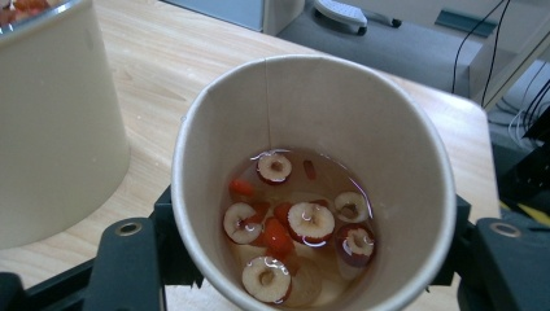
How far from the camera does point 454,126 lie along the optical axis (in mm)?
321

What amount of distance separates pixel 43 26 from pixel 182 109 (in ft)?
0.537

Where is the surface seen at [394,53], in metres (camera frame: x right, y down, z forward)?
(0.749, -0.633, 1.728)

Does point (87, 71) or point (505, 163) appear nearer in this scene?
point (87, 71)

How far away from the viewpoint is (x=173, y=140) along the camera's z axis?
0.258m

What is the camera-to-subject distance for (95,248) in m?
0.187

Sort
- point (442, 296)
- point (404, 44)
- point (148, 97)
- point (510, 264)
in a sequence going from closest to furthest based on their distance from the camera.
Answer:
point (510, 264)
point (442, 296)
point (148, 97)
point (404, 44)

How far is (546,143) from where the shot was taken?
1.042 m

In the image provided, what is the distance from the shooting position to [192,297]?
0.174 m

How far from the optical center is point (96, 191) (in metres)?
0.198

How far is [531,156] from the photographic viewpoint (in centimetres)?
108.6

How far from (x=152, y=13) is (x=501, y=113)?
166.7 centimetres

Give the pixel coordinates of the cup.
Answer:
(311, 117)

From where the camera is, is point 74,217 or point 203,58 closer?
point 74,217

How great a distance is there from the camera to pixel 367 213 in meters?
0.109

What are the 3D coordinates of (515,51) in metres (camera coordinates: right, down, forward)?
(0.977, -0.424, 1.128)

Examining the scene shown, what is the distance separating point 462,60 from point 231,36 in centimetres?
190.0

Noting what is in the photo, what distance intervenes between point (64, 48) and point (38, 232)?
0.122 meters
